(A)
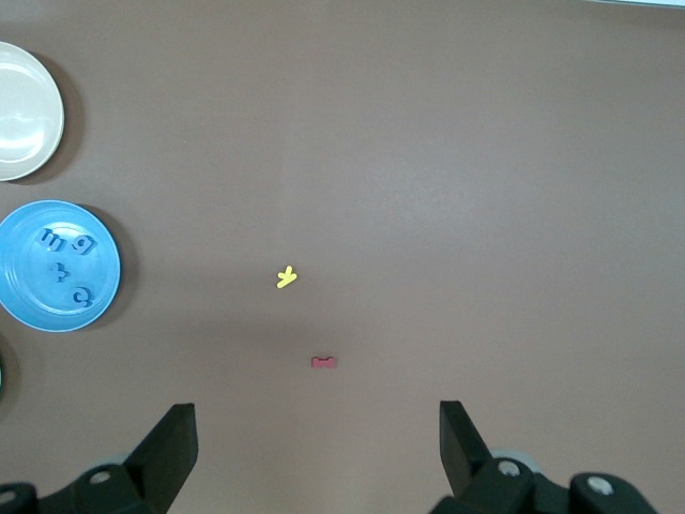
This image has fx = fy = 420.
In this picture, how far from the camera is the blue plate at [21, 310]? That's 62.4 cm.
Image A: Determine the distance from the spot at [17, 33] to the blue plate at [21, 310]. About 41.2 cm apart.
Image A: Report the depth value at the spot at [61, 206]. The depth is 61.2 cm.
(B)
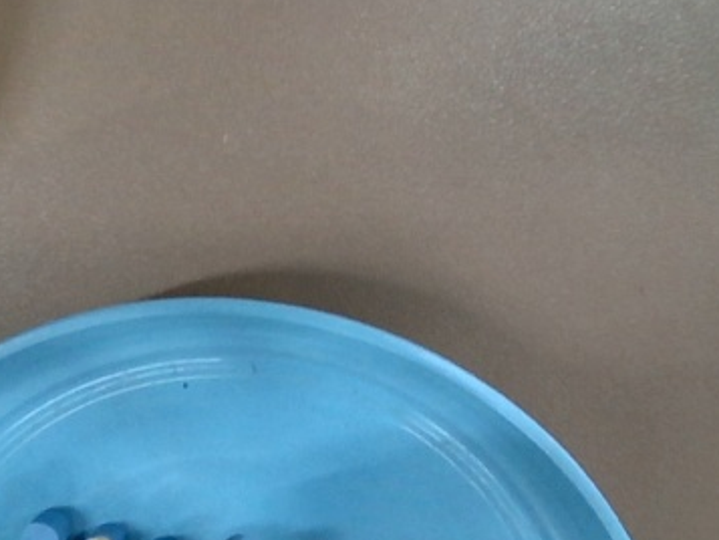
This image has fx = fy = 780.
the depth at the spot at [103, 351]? That's 16.4 cm.
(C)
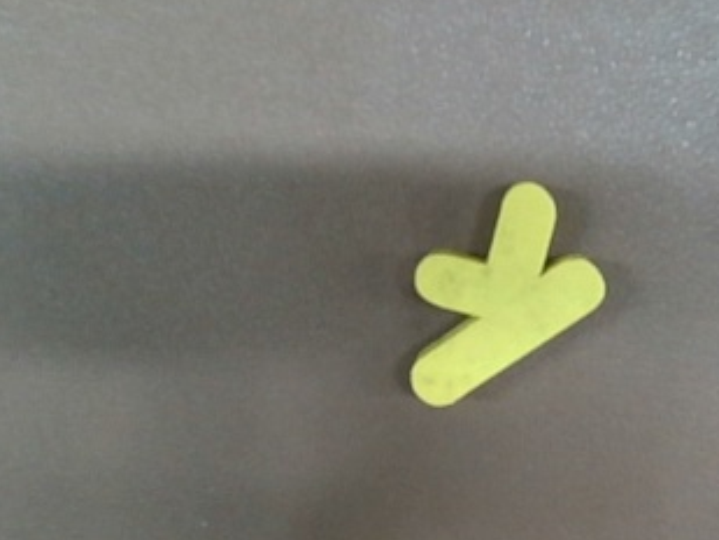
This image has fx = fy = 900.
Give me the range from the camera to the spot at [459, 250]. Roughly 14.1 cm from the viewpoint.
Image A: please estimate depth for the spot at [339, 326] Close to 63.9 cm.
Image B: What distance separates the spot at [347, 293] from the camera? 17.9 cm, roughly.
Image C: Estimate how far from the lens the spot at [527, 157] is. Approximately 13.7 cm.
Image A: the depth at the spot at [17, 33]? It's about 61.0 cm away.
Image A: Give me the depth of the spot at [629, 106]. 60.6 cm or so.
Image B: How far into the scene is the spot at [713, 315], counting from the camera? Roughly 18.1 cm.
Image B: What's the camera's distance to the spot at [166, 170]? Somewhere near 17.5 cm.
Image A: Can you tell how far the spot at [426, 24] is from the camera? The camera is 60.1 cm from the spot at [426, 24].
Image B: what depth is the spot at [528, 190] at Maybe 17.7 cm.
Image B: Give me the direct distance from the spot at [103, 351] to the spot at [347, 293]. They're about 5.5 cm apart.
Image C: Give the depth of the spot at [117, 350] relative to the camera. Close to 15.3 cm.
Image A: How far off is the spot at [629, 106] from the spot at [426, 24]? Around 32.4 cm.
